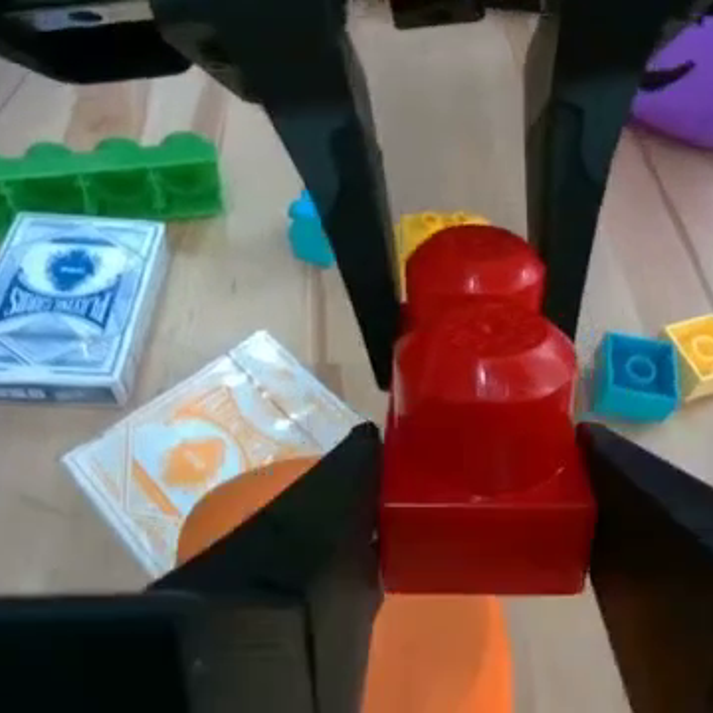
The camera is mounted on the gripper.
1. Which vertical edge of the frame is not the closest one to the small blue brick located at column 636, row 359, left or right?
[A] left
[B] right
A
2. If you counted objects on each side of the photo's vertical midline, which side's count, right or left, would leave out the white-blue card pack?
[A] left
[B] right
B
3. If you rescaled a life-size picture of the white-blue card pack to the real size of the small blue brick located at column 636, row 359, would it get smaller?
[A] no
[B] yes
B
4. Which way should the camera pan to push the white-blue card pack out of the frame as quickly as possible: right or left?
[A] right
[B] left
A
5. Is the arm less likely to bump nearby things while moving the small blue brick located at column 636, row 359 than while moving the white-blue card pack?
[A] no
[B] yes
B
